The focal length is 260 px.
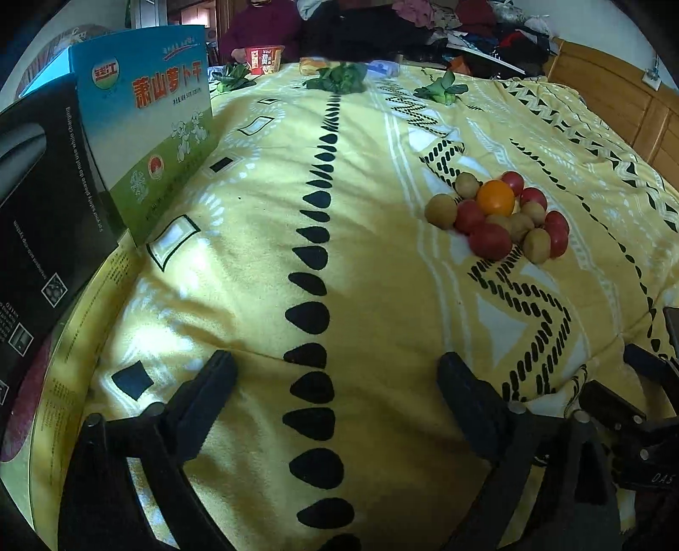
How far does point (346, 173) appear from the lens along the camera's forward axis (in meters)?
0.20

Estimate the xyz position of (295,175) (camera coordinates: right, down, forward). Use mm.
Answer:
(-33, -81, 184)

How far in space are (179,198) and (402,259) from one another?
0.567 feet

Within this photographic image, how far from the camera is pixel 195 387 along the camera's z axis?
0.236ft

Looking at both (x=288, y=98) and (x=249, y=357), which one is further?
(x=288, y=98)

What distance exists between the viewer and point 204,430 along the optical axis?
0.07 meters

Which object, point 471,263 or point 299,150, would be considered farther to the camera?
point 299,150

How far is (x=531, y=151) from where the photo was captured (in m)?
0.29

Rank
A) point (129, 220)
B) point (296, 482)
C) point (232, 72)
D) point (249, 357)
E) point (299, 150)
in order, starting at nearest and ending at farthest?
point (296, 482)
point (249, 357)
point (129, 220)
point (299, 150)
point (232, 72)

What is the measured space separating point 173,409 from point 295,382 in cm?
4.7

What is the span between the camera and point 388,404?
88 millimetres

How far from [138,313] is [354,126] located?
27.9 centimetres

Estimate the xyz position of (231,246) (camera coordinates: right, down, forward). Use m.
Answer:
(-0.055, -0.019, 0.126)

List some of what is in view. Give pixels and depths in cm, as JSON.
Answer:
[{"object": "bed", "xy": [360, 262], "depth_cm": 13.5}, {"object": "blue box", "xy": [153, 126], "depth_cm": 12.9}]

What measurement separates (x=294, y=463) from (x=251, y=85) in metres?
0.73

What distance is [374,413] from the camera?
8.5 cm

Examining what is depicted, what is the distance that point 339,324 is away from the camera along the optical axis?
0.11m

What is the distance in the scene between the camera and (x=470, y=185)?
19.9 centimetres
